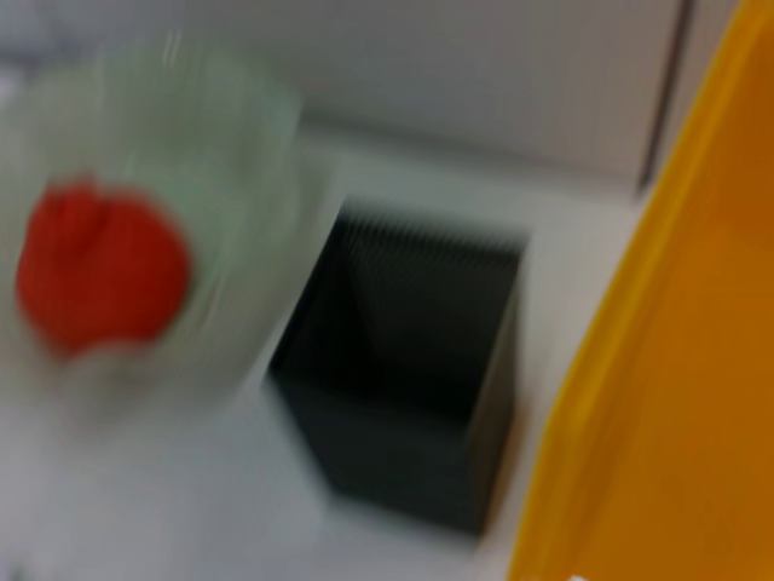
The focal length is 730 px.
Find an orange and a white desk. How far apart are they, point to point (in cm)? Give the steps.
Orange: at (104, 269), depth ≈ 34.7 cm
White desk: at (145, 495), depth ≈ 34.3 cm
Offset across the image ≈ 10.7 cm
Depth offset = 34.7 - 34.3 = 0.4 cm
Distance = sqrt(offset across the image^2 + depth offset^2) = sqrt(10.7^2 + 0.4^2) = 10.7 cm
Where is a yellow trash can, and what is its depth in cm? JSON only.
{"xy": [664, 400], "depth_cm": 32.5}
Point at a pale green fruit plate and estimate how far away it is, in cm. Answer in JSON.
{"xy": [229, 133], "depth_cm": 42.6}
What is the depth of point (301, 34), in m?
0.429
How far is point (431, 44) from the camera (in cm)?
39.5
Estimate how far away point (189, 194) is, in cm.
42.7
